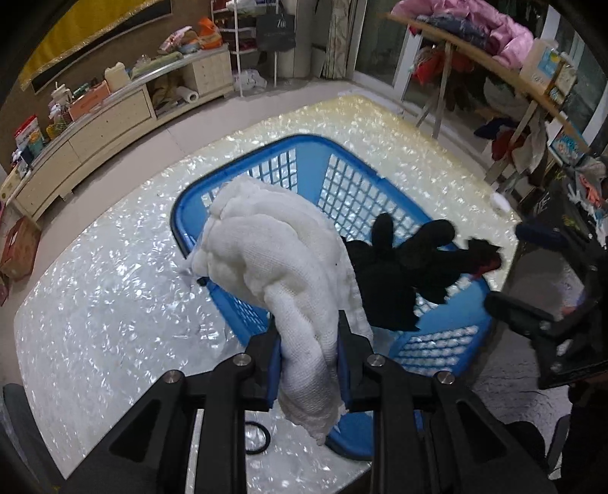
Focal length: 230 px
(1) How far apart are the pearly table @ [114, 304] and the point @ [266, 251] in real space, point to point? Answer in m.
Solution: 0.32 metres
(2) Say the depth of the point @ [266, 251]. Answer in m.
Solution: 0.10 metres
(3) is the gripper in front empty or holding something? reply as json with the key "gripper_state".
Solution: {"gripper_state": "holding something"}
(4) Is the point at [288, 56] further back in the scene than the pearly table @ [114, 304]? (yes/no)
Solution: Yes
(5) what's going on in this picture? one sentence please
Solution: a robot gripper is holding a white cloth over a blue plastic basket with a black item in it, on a shiny table in a cluttered room.
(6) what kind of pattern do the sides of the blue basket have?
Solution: the basket's sides have a grid of small holes.
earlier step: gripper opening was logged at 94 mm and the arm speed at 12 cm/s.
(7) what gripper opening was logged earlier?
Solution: the gripper opening was logged at 94 mm.
